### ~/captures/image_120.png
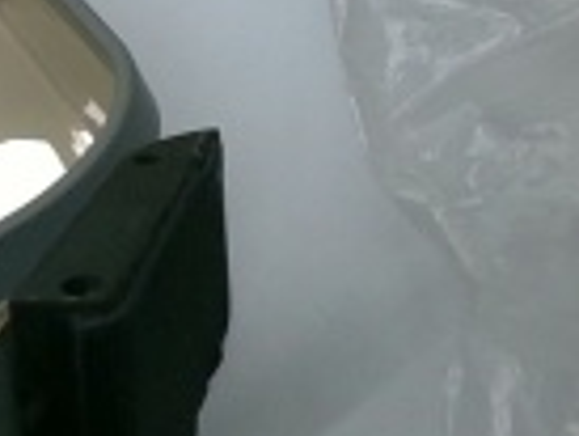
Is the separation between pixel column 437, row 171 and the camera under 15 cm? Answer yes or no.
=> No.
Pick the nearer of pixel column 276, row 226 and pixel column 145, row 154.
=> Pixel column 145, row 154.
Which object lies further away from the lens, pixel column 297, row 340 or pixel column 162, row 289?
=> Pixel column 297, row 340.
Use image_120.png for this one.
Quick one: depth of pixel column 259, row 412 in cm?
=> 24.7 cm.
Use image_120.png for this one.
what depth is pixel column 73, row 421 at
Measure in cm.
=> 7.5 cm.
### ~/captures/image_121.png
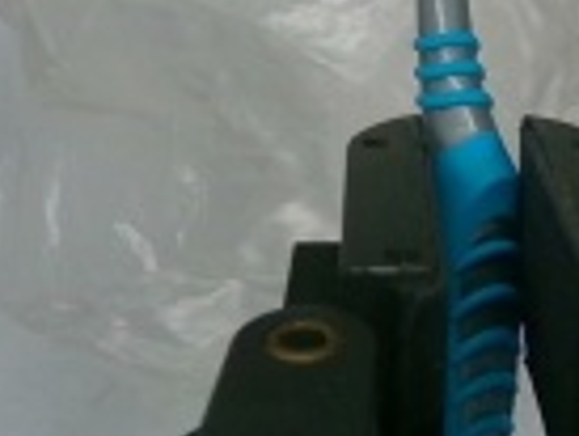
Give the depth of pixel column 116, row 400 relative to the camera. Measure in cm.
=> 22.4 cm.
